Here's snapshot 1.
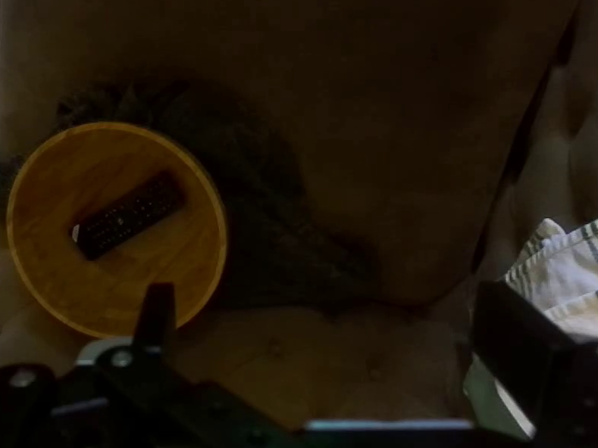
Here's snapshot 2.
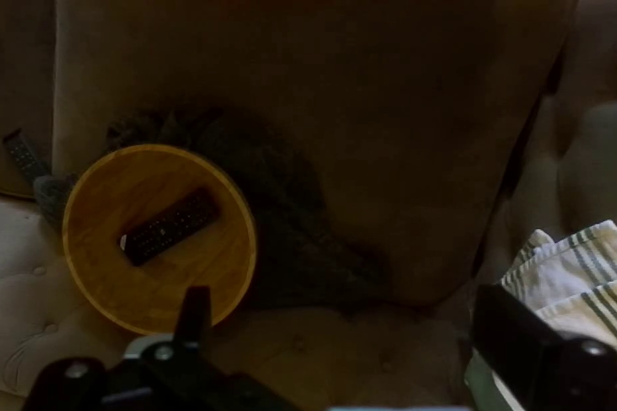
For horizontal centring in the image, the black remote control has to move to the right.
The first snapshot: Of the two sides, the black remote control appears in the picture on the left.
